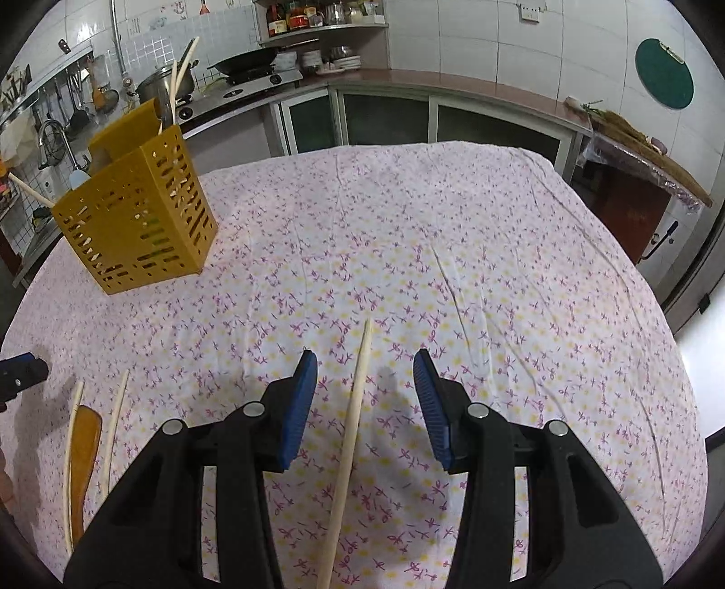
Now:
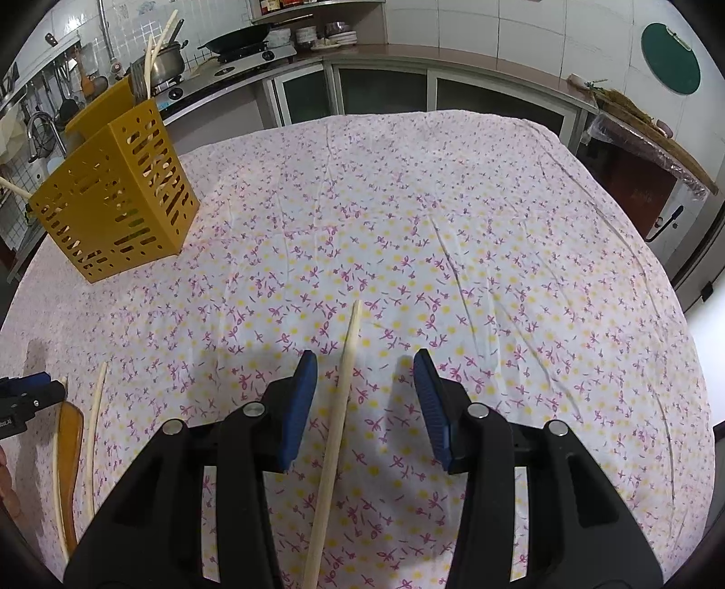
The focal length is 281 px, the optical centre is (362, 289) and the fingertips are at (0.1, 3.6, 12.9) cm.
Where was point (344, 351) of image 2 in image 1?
[358, 361]
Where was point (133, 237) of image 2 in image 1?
[157, 254]
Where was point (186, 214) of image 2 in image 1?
[207, 236]
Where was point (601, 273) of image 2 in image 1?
[586, 292]
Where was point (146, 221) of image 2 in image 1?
[170, 240]
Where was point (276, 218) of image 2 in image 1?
[293, 244]
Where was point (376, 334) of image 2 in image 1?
[385, 347]
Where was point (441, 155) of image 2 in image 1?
[442, 187]
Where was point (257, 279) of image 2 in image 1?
[278, 299]
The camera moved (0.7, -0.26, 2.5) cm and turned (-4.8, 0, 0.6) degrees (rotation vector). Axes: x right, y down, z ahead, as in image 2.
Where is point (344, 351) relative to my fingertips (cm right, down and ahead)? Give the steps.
Match in image 1: (358, 361)
Lens distortion: small
Without the rotation = (358, 361) rotated by (4.8, 0, -0.6) degrees = (359, 336)
Disparity in x = 359 - 344 = 15 px
Pixels from centre = 359 - 362 = -3 px
Depth = (focal length · move right - pixels from centre · move ahead) / disparity = (281 · 0.7 - (-3) · 2.5) / 15 = (196.7 - (-7.5)) / 15 = 204.2 / 15 = 13.6 cm
Right of the camera = (x - centre x) · depth / focal length = (344 - 362) · 13.6 / 281 = -0.9 cm
Down from the camera = (y - centre y) · depth / focal length = (351 - 289) · 13.6 / 281 = 3.0 cm
From the fingertips = (right, down, depth) - fingertips = (-0.9, 3.0, 13.6) - (0.1, 3.6, 12.9) = (-1.0, -0.6, 0.7) cm
Is that point where the fingertips would close? maybe
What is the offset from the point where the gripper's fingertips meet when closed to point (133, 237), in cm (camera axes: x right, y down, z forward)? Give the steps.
Match in image 1: (157, 254)
Lens distortion: too large to triangulate
Depth ≈ 17.8 cm
Right of the camera ≈ -19.6 cm
Down from the camera ≈ -4.4 cm
From the fingertips = (right, down, depth) - fingertips = (-19.6, -4.4, 17.8) - (0.1, 3.6, 12.9) = (-19.7, -8.0, 4.9) cm
Is that point where the fingertips would close? no
